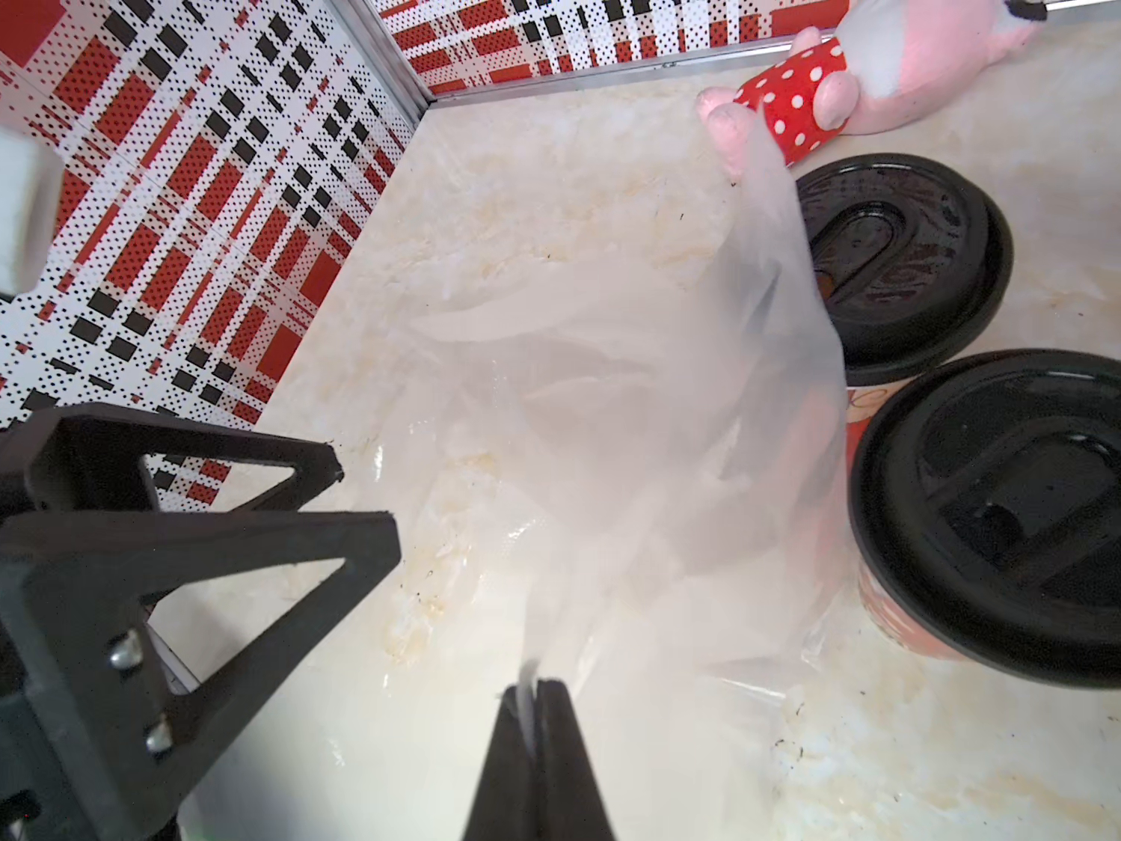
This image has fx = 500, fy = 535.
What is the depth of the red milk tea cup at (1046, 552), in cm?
12.5
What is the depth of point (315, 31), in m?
0.630
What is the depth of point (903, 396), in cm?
16.2
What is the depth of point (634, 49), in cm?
57.9
